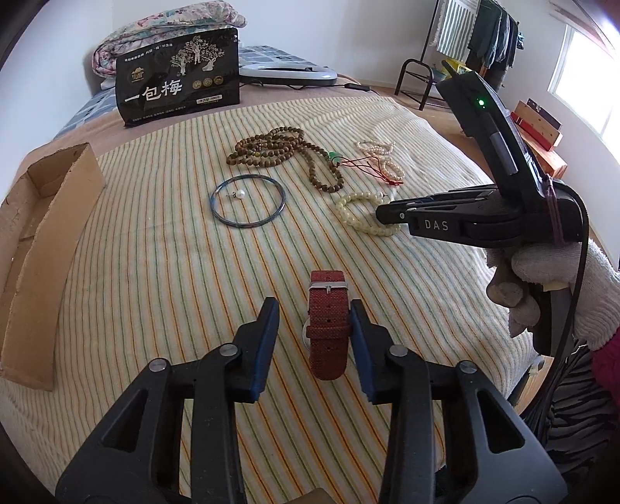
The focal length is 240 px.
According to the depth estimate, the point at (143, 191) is 208 mm from the camera.
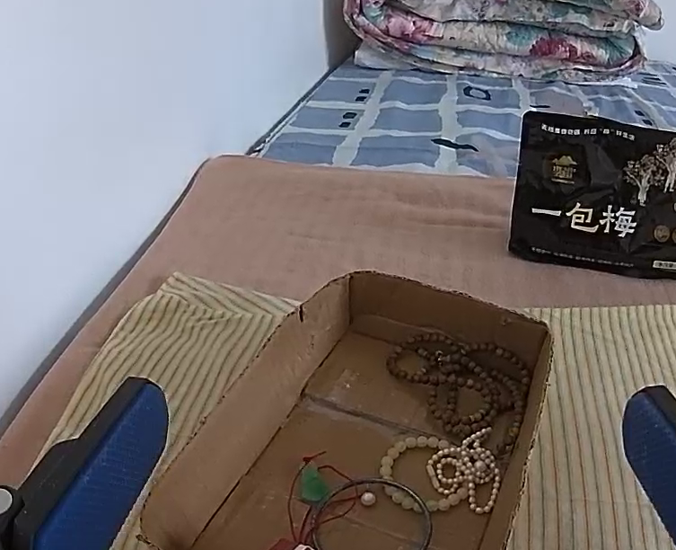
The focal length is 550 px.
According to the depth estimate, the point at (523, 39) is 1142 mm from the camera.
